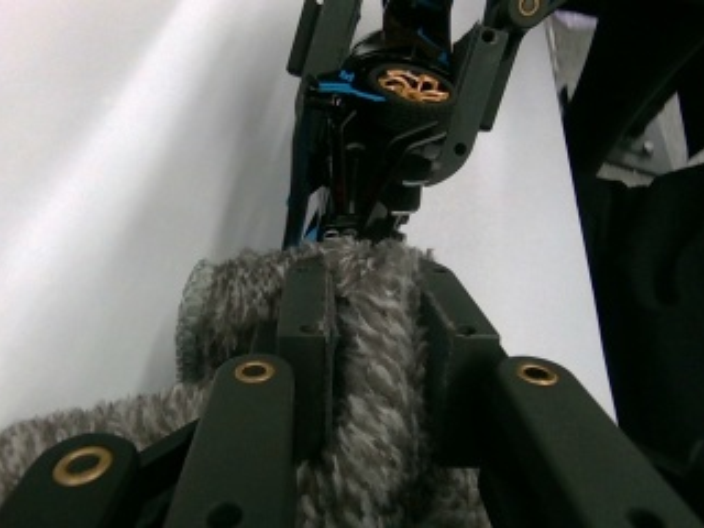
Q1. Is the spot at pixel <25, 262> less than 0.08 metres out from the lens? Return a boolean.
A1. false

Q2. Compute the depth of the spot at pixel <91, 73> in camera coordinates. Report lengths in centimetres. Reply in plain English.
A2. The spot at pixel <91, 73> has a depth from the camera of 21.1 centimetres.

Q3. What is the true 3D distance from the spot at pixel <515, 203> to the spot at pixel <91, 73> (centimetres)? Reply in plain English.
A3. The distance separating the spot at pixel <515, 203> and the spot at pixel <91, 73> is roughly 20.5 centimetres.

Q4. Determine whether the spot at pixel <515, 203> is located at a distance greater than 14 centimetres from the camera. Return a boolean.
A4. true

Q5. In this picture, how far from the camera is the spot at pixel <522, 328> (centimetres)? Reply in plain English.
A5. The range from the camera to the spot at pixel <522, 328> is 19.4 centimetres.

